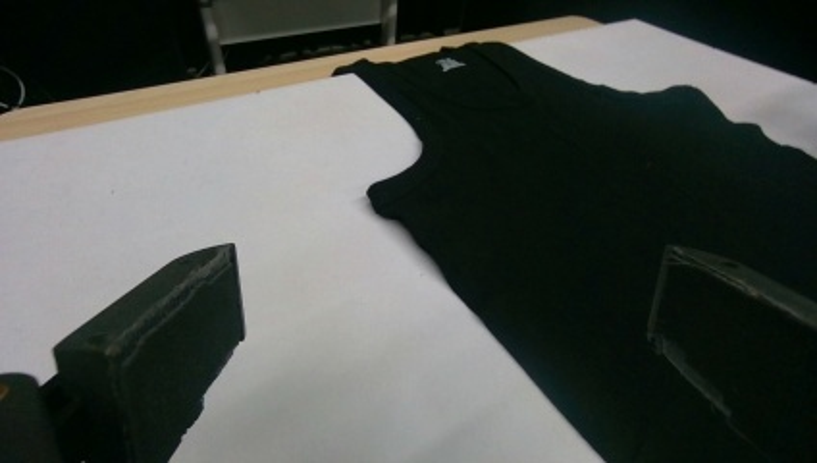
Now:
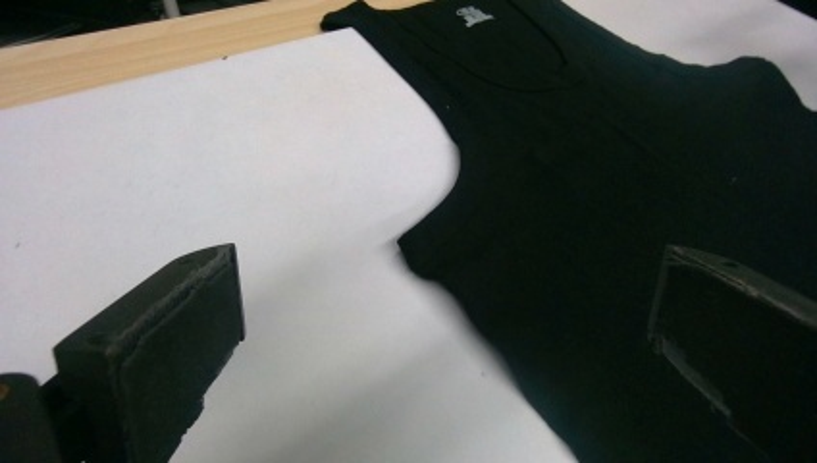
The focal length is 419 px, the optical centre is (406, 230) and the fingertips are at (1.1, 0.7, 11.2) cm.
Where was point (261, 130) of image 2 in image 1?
[277, 132]
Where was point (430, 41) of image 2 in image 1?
[412, 80]
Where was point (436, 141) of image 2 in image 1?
[406, 138]
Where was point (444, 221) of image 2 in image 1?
[404, 182]
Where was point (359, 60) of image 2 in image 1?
[356, 92]
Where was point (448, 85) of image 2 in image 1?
[420, 105]
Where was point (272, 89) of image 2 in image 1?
[289, 109]
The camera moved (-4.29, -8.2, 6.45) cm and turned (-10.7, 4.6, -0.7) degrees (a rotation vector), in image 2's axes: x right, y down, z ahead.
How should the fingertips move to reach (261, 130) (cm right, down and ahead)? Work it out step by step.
Match in image 1: (277, 132)
Lens distortion: small
Without the rotation = (277, 132) rotated by (10.7, -4.6, 0.7) degrees = (231, 38)
Disparity in y = 38 − 130 = -92 px
Pixels from centre = 38 − 230 = -192 px
Depth = (focal length × move down − pixels from centre × move ahead) ÷ disparity = (419 × (-8.2) − (-192) × 6.45) ÷ (-92) = (-3435.8 − (-1238.4)) ÷ (-92) = -2197.4 ÷ (-92) = 23.9 cm
Right of the camera = (x − centre x) × depth ÷ focal length = (261 − 406) × 23.9 ÷ 419 = -8.3 cm
Down from the camera = (y − centre y) × depth ÷ focal length = (130 − 230) × 23.9 ÷ 419 = -5.7 cm
Offset = (right, down, depth) − fingertips = (-8.3, -5.7, 23.9) − (1.1, 0.7, 11.2) = (-9.4, -6.4, 12.7) cm
If I closed now, would that point be between the fingertips? no
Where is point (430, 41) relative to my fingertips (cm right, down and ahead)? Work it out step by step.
Match in image 1: (412, 80)
Lens distortion: small
Without the rotation = (412, 80) rotated by (10.7, -4.6, 0.7) degrees = (380, -16)
Disparity in y = -16 − 41 = -57 px
Pixels from centre = -16 − 230 = -246 px
Depth = (focal length × move down − pixels from centre × move ahead) ÷ disparity = (419 × (-8.2) − (-246) × 6.45) ÷ (-57) = (-3435.8 − (-1586.7)) ÷ (-57) = -1849.1 ÷ (-57) = 32.4 cm
Right of the camera = (x − centre x) × depth ÷ focal length = (430 − 406) × 32.4 ÷ 419 = 1.9 cm
Down from the camera = (y − centre y) × depth ÷ focal length = (41 − 230) × 32.4 ÷ 419 = -14.6 cm
Offset = (right, down, depth) − fingertips = (1.9, -14.6, 32.4) − (1.1, 0.7, 11.2) = (0.8, -15.3, 21.2) cm
If I closed now, would that point be between the fingertips? no
